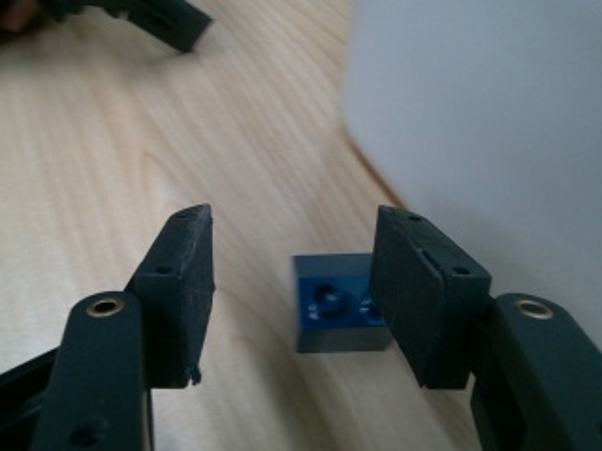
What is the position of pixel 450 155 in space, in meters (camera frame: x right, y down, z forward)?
(0.044, -0.021, 0.127)

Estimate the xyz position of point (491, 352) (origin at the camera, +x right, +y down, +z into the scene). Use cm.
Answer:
(3.2, 2.2, 7.3)

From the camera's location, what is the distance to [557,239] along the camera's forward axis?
10.7 cm

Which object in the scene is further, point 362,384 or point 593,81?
point 362,384

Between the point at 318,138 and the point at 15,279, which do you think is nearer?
the point at 15,279

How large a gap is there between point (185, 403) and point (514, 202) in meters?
0.12

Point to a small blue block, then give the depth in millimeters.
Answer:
(333, 312), 115 millimeters

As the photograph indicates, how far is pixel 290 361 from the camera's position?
0.14 m

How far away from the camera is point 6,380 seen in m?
0.06

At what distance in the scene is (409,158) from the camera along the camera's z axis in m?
0.15

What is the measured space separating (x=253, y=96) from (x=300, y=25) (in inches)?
2.57

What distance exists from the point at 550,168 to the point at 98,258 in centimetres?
15.1

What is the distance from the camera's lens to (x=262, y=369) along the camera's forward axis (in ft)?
0.45

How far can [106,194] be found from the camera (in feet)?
0.56

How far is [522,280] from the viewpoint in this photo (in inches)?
4.90

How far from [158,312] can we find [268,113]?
0.15 m

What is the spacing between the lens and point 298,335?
0.437 feet

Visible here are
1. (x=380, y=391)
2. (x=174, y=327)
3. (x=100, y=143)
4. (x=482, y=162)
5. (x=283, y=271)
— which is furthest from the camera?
(x=100, y=143)
